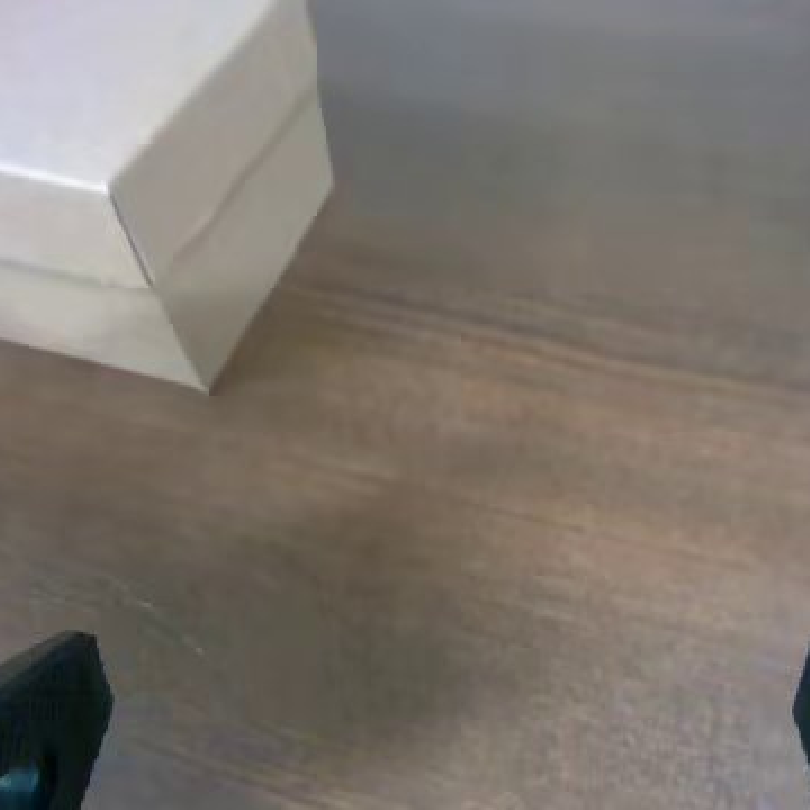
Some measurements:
* **gripper move toward the box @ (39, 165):** Left: 0.123m, then up: 0.046m, then forward: 0.149m
